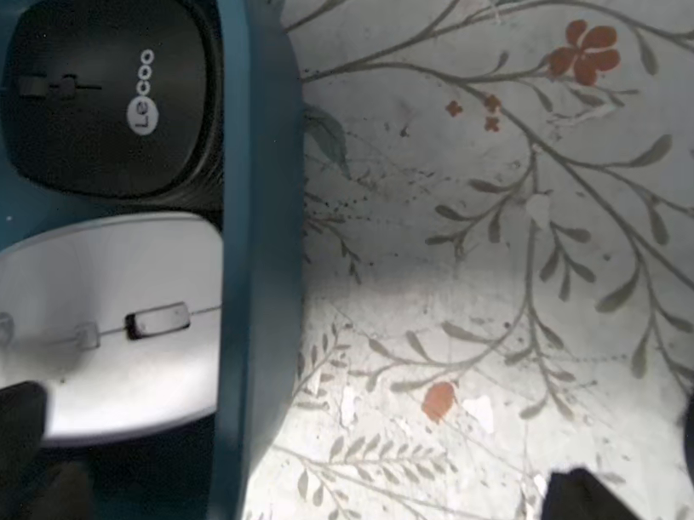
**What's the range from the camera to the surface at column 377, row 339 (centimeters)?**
16.8 cm

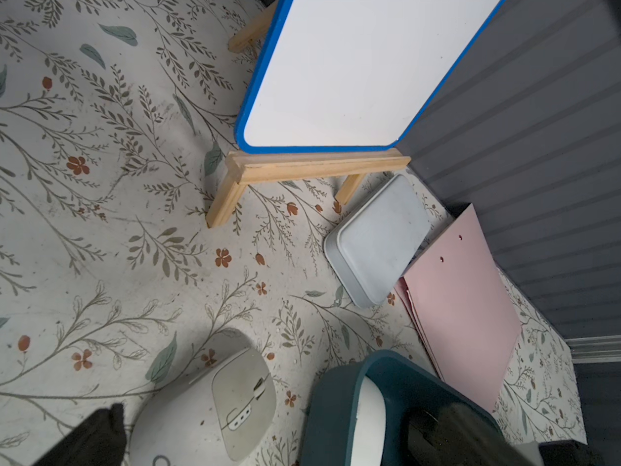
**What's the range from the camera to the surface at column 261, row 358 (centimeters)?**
26.2 cm

